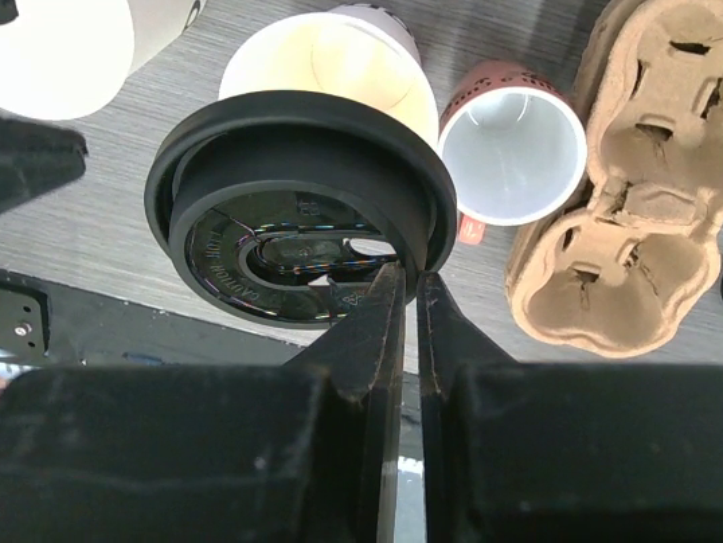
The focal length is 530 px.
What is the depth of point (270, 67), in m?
0.224
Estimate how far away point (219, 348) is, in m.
0.435
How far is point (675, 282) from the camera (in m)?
0.300
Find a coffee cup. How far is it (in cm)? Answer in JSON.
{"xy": [354, 51], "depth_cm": 30.3}
